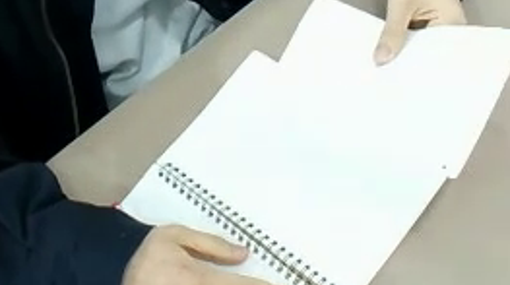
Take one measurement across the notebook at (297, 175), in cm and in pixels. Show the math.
True size ≈ 20.7 cm
Edges: (210, 103), (390, 253)
Apparent size = √((390 − 210)² + (253 − 103)²) = 234 px
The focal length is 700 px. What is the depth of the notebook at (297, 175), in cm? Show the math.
Distance = focal length × true size ÷ apparent size = 700 × 20.7 ÷ 234 = 61.9 cm
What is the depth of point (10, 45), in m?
0.634
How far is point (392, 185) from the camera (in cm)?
56.6
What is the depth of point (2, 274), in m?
0.549
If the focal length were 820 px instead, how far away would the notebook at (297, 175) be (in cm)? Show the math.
Distance = focal length × true size ÷ apparent size = 820 × 20.7 ÷ 234 = 72.5 cm
